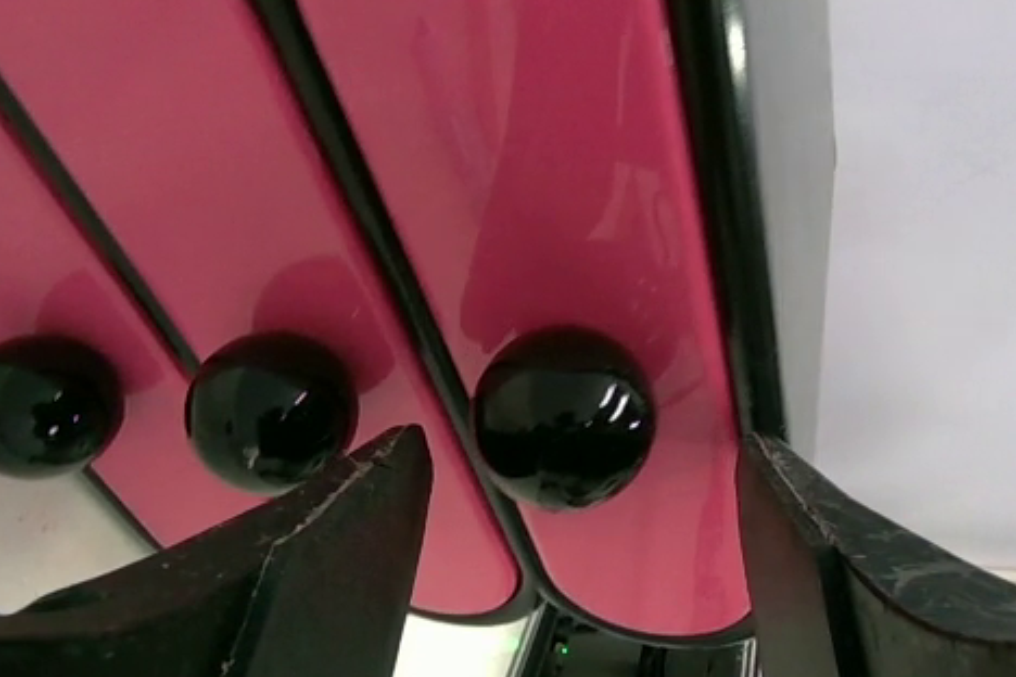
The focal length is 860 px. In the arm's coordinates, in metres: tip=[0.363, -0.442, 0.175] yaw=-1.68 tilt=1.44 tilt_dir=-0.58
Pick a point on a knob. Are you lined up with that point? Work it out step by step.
Knob: pixel (561, 404)
Going straight down, the gripper lands at: (92, 459)
Gap right in the image ~ -0.020 m (measured in the arm's xy plane; from this camera angle, the point appears right of the landing spot)
Gap up in the image ~ 0.005 m
Image right, in the arm's axes = (cos(yaw), sin(yaw)) = (cos(-1.68), sin(-1.68)) = (-0.109, -0.994)
Image up, in the arm's axes = (-sin(yaw), cos(yaw)) = (0.994, -0.109)
Move = gap right * image right + gap up * image up = -0.020 * (-0.109, -0.994) + 0.005 * (0.994, -0.109) = (0.007, 0.019) m
New position = tip + move = (0.363, -0.442) + (0.007, 0.019) = (0.370, -0.423) m
Length of the move = sqrt(0.007**2 + 0.019**2) = 0.02025 m
Lined up (within 0.02 m)? 0.02025 >= 0.02, so no
